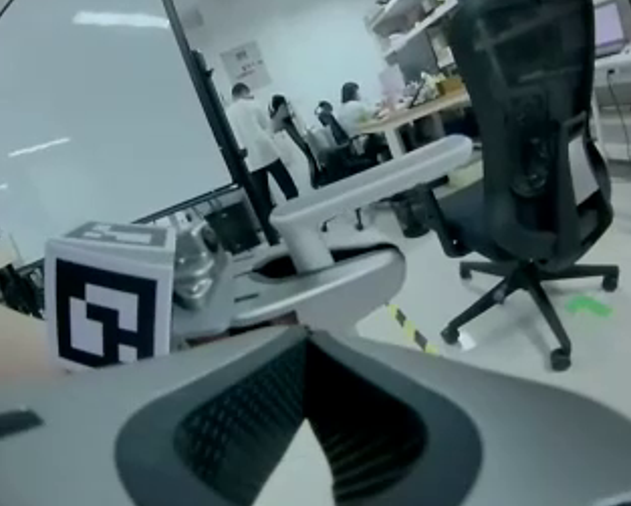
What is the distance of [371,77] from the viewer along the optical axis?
3.33 meters

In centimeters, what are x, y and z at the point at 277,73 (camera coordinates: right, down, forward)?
(-45.5, -208.6, 312.8)

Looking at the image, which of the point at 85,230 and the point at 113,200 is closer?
the point at 85,230

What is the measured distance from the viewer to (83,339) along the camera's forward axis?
12.1cm

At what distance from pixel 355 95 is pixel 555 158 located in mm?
2804

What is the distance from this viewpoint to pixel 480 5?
41.3 cm

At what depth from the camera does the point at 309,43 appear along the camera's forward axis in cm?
306.6

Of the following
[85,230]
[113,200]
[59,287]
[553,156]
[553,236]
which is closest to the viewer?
[59,287]

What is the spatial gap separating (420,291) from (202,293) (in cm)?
143.2

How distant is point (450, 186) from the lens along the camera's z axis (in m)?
2.39

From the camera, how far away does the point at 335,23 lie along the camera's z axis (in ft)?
9.94

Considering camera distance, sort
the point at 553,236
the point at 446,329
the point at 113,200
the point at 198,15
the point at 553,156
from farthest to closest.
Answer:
1. the point at 198,15
2. the point at 446,329
3. the point at 113,200
4. the point at 553,236
5. the point at 553,156

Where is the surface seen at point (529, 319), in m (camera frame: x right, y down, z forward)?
(0.773, 0.279, 1.021)

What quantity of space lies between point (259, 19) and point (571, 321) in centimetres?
392.7

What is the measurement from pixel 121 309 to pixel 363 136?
3026 mm

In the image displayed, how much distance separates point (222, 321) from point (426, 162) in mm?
147

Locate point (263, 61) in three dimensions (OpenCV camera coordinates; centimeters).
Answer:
(-62.5, -221.9, 305.4)

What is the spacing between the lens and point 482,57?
0.47 meters

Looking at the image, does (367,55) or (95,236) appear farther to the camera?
(367,55)

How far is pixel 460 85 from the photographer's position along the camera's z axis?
1886 mm

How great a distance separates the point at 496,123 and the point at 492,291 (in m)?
0.63

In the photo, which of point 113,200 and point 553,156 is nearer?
point 553,156

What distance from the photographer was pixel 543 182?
651 millimetres
